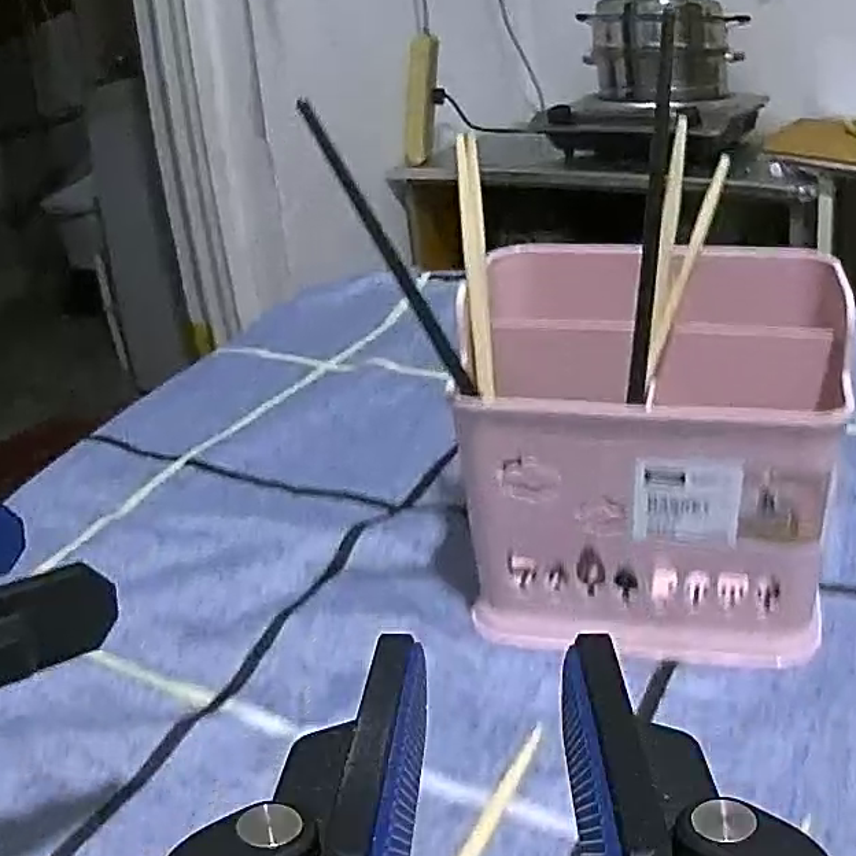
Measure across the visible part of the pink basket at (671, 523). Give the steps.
True size ≈ 13.6 cm
Opposite edges: (460, 447), (838, 459)
Apparent size = sqrt((838 - 460)^2 + (459 - 447)^2) = 378 px
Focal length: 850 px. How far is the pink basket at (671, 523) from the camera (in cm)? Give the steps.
Depth = focal length * true size / apparent size = 850 * 13.6 / 378 = 30.6 cm
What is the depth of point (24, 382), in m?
2.577
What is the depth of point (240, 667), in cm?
34.2
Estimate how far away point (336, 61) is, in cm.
127.1
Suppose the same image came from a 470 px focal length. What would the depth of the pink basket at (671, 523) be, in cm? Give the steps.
Depth = focal length * true size / apparent size = 470 * 13.6 / 378 = 16.9 cm
